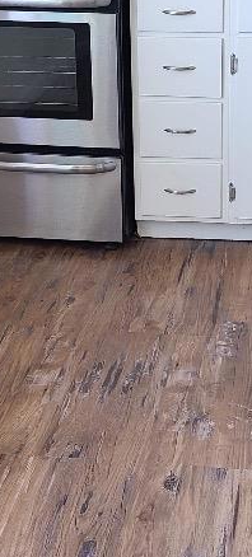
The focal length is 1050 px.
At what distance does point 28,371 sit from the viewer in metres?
2.59

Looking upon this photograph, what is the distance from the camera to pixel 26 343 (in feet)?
8.89

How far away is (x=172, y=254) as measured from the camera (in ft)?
10.4

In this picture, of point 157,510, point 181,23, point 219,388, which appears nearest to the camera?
point 157,510

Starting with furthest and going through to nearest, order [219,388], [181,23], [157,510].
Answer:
[181,23] > [219,388] > [157,510]

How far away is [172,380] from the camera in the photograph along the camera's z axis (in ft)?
8.30

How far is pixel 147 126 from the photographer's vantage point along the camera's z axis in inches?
122

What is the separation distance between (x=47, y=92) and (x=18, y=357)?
85 cm

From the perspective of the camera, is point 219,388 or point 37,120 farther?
point 37,120

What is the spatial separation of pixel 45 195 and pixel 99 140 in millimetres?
255

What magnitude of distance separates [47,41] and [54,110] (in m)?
0.20

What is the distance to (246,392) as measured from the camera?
2477 mm

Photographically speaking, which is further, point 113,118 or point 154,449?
point 113,118

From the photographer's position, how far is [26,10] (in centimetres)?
293

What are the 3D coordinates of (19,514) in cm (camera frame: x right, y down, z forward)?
(-21, 46, 211)

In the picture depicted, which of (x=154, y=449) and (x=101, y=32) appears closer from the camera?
(x=154, y=449)

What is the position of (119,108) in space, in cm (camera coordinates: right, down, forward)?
(-2, -49, 300)

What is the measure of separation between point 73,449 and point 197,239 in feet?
3.76

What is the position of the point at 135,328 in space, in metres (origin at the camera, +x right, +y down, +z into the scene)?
(0.03, 0.13, 2.77)

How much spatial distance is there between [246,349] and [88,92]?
0.89m

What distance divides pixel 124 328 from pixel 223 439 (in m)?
0.55

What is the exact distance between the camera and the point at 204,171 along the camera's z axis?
3.12 m

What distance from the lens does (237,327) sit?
2756 millimetres
